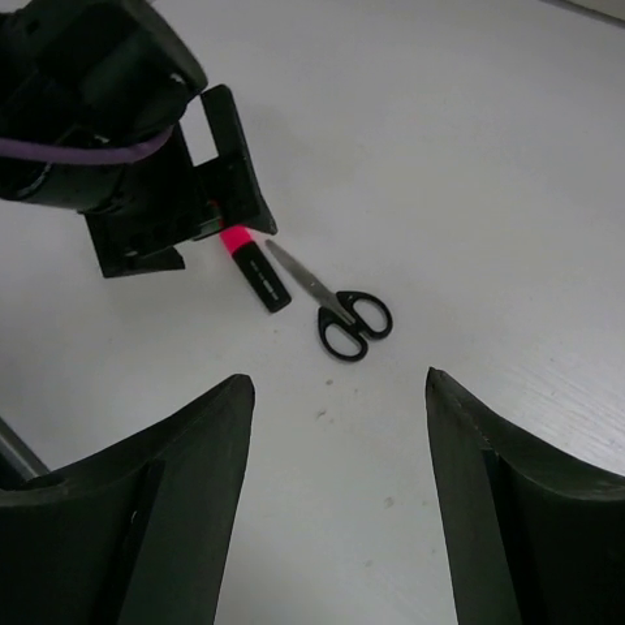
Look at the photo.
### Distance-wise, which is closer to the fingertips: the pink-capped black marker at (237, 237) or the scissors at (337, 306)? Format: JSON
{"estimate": "scissors"}

